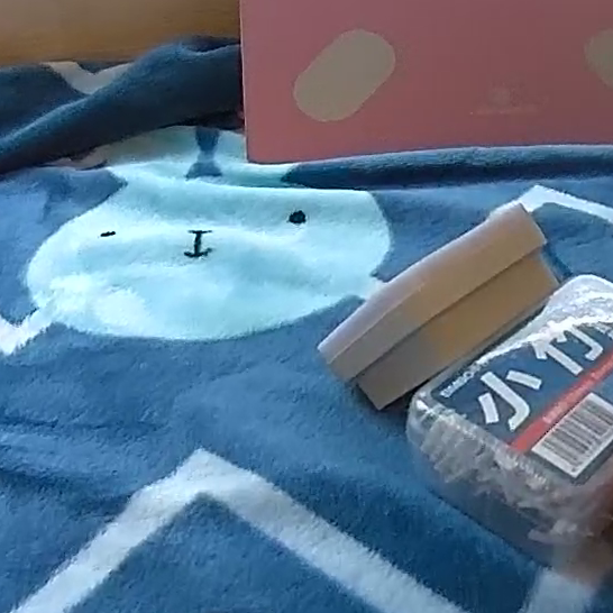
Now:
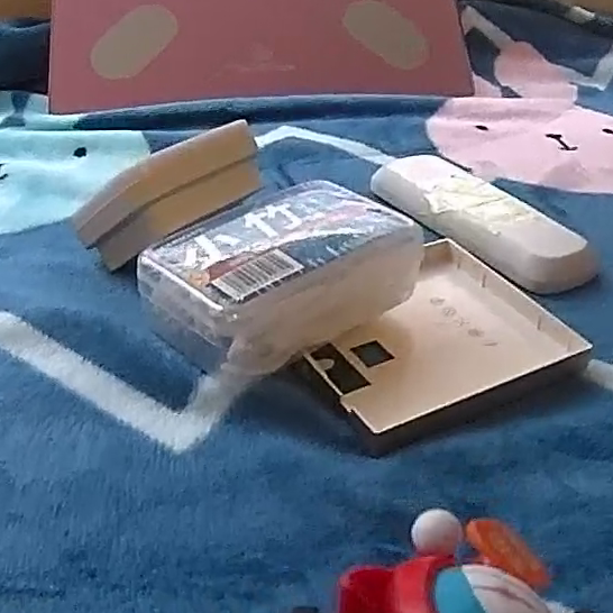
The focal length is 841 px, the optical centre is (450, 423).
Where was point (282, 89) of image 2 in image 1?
[524, 137]
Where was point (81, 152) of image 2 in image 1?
[298, 218]
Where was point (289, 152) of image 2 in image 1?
[554, 226]
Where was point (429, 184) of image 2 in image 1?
out of view
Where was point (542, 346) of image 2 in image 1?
out of view
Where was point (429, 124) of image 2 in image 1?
out of view
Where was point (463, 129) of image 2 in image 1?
out of view
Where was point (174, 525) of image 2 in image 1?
out of view
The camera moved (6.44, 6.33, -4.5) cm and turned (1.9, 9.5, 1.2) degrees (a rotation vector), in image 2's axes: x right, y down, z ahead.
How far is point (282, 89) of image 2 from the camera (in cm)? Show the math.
Same point in image 1: (524, 137)
Lens distortion: too large to triangulate
Depth by eye ≈ 45.4 cm
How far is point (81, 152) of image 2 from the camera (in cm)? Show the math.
Same point in image 1: (298, 218)
Lens distortion: too large to triangulate
Depth by eye ≈ 38.2 cm
